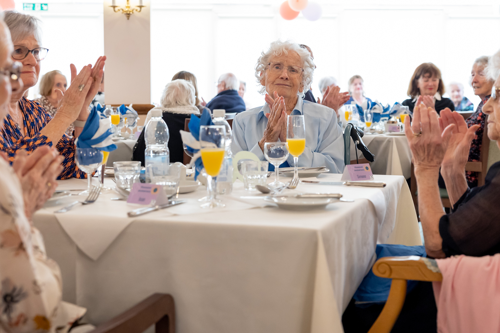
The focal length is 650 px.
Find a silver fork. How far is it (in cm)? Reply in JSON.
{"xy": [84, 202], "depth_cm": 161.9}
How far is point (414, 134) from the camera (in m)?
1.710
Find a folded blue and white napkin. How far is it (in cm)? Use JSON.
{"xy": [195, 138], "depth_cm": 164.5}
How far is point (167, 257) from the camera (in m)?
1.445
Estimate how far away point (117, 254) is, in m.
1.468
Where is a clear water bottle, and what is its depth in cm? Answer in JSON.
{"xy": [228, 155], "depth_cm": 177.6}
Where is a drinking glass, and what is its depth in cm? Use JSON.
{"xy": [212, 158], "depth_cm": 154.2}
